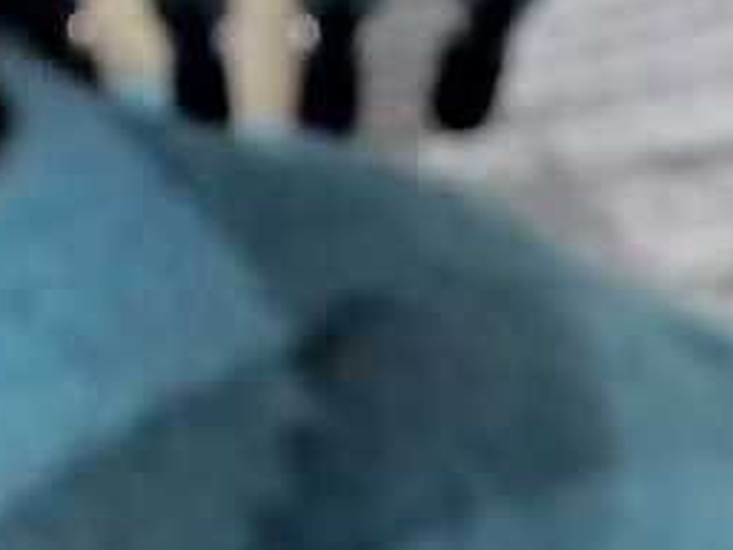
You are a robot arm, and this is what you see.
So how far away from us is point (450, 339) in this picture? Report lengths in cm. Roughly 12.7cm from the viewpoint.
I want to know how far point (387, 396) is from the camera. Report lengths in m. 0.120m or so.
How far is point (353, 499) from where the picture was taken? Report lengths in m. Roughly 0.111m.
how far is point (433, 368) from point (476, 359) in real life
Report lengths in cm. Roughly 0.7cm.
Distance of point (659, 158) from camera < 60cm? Yes
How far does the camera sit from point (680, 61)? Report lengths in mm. Around 319mm.
